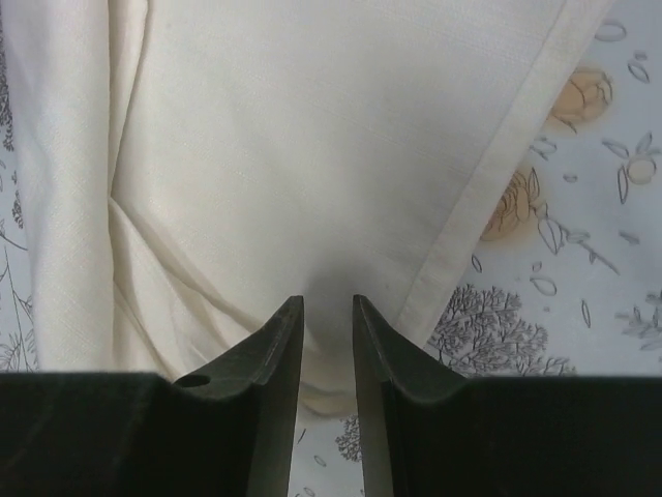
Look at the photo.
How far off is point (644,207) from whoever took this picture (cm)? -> 12.1 cm.
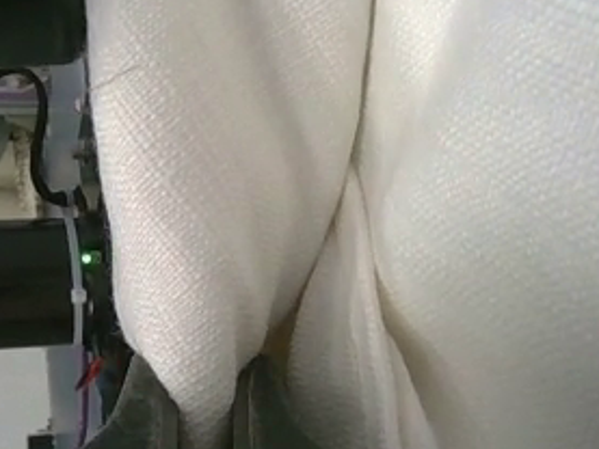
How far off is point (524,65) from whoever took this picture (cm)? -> 10.3 cm.
